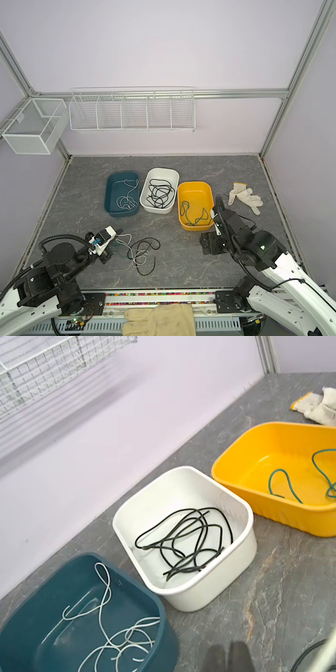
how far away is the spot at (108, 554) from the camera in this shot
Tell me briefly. About 57.4 centimeters.
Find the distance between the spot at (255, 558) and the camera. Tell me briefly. Roughly 40.4 centimeters from the viewpoint.
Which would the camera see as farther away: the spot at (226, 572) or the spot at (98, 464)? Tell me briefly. That's the spot at (98, 464).
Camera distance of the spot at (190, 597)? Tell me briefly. Looks like 36.1 centimeters.
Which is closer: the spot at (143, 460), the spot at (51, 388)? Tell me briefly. That would be the spot at (51, 388).
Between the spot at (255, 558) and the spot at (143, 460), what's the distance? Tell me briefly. About 43.4 centimeters.
